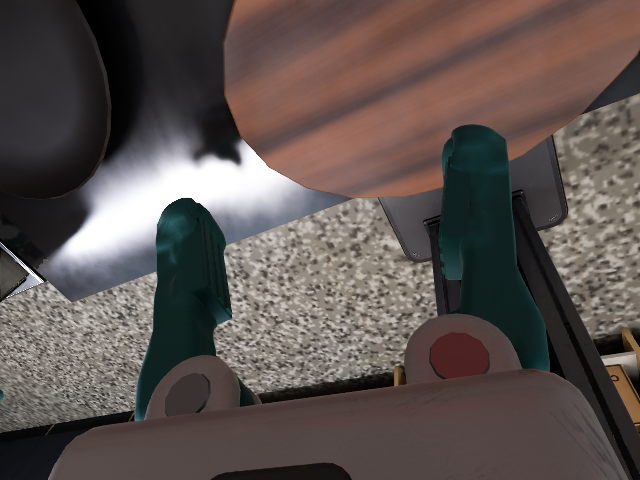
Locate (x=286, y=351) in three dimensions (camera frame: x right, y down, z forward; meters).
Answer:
(-0.158, 0.526, 1.805)

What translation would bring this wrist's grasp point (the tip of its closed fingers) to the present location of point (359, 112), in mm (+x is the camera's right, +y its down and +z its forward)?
(29, -80, 166)

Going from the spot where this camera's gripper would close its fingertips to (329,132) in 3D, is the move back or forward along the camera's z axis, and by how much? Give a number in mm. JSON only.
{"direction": "forward", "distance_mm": 179}

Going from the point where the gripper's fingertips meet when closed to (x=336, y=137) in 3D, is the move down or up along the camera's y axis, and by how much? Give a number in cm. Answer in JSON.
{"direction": "up", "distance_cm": 6.5}

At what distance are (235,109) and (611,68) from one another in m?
0.261

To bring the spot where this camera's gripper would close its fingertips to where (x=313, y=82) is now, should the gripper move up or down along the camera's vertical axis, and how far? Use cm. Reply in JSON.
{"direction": "up", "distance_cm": 10.0}

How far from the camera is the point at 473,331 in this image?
0.215ft

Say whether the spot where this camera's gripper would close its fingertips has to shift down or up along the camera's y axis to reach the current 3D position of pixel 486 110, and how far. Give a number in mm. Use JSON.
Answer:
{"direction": "up", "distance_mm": 76}

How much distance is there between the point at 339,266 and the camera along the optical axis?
4.744ft

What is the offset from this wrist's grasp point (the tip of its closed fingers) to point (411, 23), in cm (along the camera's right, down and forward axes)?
(5.9, -12.5, 12.7)

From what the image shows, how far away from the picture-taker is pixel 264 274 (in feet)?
5.045

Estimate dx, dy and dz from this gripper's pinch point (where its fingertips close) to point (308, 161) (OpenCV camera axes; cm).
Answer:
(-1.1, -5.0, 19.7)

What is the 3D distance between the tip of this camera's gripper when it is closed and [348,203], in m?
1.167

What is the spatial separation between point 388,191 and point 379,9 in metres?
0.133

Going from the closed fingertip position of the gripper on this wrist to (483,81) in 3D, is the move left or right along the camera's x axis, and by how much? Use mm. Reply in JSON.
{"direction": "right", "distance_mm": 111}

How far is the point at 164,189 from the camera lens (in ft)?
1.258

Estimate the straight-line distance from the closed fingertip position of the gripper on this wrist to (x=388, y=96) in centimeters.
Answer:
18.6

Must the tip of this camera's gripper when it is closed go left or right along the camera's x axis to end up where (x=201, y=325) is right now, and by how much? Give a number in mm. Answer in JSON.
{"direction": "left", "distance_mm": 30}

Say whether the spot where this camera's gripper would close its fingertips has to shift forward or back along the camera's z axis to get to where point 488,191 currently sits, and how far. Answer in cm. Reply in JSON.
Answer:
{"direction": "back", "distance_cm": 3.2}
